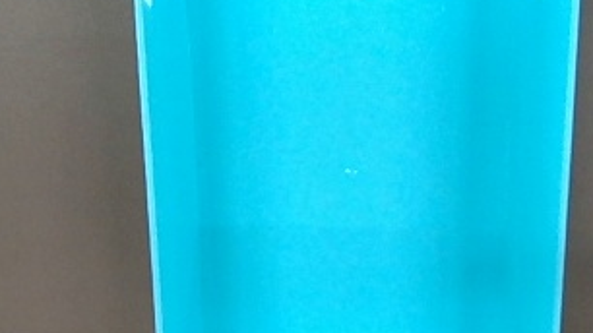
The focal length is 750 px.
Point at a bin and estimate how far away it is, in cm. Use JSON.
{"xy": [359, 173], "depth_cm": 47.9}
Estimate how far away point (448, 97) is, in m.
0.467
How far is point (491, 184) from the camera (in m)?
0.476
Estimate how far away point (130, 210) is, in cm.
47.5
